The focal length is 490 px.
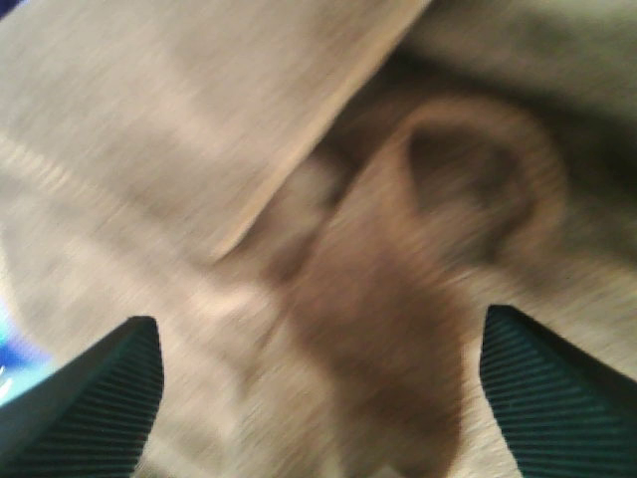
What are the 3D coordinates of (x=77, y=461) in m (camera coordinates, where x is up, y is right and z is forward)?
(-0.040, -0.039, 0.081)

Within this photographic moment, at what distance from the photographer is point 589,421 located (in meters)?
0.078

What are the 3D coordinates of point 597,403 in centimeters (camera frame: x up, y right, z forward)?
(-2.9, 4.4, 7.7)

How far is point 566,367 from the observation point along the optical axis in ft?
0.289

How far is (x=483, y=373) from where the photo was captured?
0.121 m

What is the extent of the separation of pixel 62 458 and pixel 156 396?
0.132 feet

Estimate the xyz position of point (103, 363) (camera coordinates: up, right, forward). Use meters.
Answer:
(-0.027, -0.040, 0.092)

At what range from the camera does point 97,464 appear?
8.8 centimetres

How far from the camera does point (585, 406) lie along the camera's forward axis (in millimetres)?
80

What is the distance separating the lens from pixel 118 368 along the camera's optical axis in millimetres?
97

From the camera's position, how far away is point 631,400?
0.253 feet

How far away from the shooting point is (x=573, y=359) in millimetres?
91

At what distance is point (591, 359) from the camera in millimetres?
91

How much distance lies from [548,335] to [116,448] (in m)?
0.089

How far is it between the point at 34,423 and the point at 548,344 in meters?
0.090
